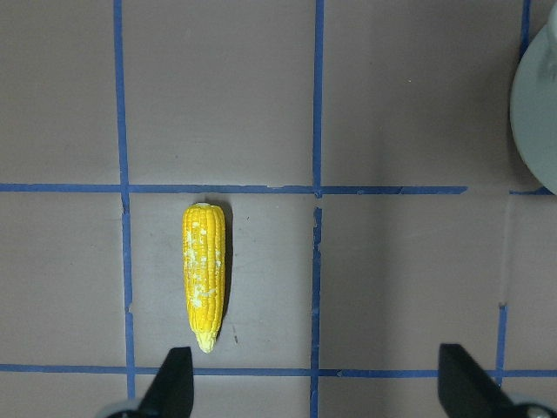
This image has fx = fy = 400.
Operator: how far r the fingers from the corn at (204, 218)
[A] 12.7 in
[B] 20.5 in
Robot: A
